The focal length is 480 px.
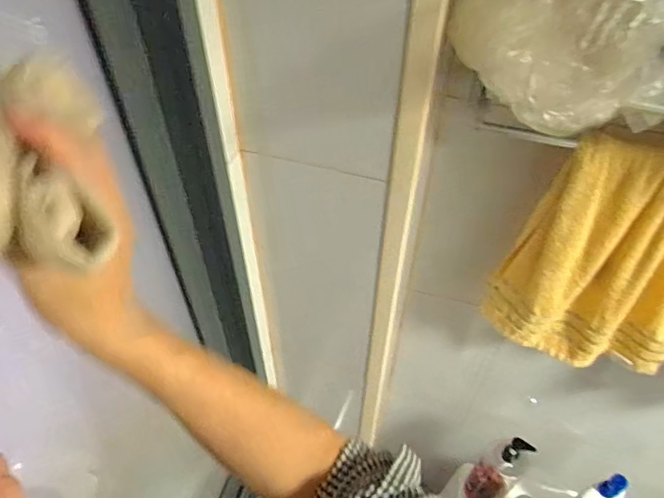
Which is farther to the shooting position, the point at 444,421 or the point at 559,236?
the point at 444,421

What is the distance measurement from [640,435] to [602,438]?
0.100 meters

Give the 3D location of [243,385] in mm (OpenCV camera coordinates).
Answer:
(-61, 95, 326)

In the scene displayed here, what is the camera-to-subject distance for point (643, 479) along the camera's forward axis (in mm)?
1359

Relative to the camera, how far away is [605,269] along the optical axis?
0.629m

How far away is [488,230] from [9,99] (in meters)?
0.682

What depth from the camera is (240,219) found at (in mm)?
609

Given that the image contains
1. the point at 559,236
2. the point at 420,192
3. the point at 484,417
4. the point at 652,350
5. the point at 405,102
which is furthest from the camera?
the point at 484,417

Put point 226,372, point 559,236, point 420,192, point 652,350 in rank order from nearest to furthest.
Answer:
point 226,372, point 559,236, point 652,350, point 420,192

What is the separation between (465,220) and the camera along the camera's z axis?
81.6cm

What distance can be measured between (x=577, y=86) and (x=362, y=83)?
0.677 ft

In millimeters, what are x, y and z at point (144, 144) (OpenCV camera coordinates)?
(-183, -100, 493)

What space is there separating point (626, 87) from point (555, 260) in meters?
0.299

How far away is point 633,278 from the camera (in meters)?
0.618

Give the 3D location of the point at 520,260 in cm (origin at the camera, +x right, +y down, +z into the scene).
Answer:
(26.8, 1.8, 67.5)

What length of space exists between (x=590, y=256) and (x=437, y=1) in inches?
15.31

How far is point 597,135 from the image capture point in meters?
0.515

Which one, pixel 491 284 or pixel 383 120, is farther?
pixel 491 284

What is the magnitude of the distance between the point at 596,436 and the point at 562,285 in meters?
0.915

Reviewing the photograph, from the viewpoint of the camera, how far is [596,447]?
51.97 inches

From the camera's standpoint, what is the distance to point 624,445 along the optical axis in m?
1.272

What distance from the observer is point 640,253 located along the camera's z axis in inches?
23.31
